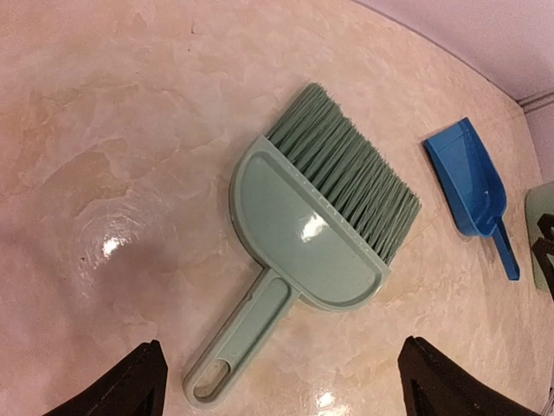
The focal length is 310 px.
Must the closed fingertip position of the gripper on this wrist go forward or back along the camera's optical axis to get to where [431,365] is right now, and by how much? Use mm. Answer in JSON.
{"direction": "back", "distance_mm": 20}

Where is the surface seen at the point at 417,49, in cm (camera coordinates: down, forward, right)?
(-18.4, 29.8, 16.2)

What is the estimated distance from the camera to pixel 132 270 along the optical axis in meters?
0.129

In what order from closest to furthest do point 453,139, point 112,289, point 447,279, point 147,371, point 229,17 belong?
point 147,371
point 112,289
point 229,17
point 447,279
point 453,139

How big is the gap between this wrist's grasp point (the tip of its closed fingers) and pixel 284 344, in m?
0.068

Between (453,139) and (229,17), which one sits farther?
(453,139)

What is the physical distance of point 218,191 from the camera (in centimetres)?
15.7

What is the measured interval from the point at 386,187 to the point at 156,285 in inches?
6.50

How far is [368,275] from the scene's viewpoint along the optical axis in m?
0.193

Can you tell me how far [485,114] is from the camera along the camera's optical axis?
362mm

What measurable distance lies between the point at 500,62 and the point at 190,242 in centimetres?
57.4

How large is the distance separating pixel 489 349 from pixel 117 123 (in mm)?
405

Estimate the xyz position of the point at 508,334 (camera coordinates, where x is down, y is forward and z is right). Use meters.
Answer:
(0.166, 0.297, 0.302)

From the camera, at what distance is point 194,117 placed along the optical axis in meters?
0.158

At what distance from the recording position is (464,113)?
0.321 meters

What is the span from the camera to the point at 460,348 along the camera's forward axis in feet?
0.775

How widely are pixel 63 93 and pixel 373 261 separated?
210mm

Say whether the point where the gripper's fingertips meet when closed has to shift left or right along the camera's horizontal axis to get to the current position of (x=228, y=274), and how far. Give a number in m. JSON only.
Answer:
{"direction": "left", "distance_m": 0.026}

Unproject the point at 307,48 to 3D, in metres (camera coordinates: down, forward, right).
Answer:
(-0.121, 0.210, 0.023)

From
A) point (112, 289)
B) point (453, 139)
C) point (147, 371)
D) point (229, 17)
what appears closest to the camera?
point (147, 371)

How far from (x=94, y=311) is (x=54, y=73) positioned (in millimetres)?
126

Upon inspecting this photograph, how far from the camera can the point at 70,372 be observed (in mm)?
105

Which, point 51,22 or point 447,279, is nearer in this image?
point 51,22

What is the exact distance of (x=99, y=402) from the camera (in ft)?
0.184

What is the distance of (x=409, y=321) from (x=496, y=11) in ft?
1.342

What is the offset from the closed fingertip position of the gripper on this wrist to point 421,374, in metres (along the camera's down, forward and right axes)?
(0.001, -0.015, 0.044)
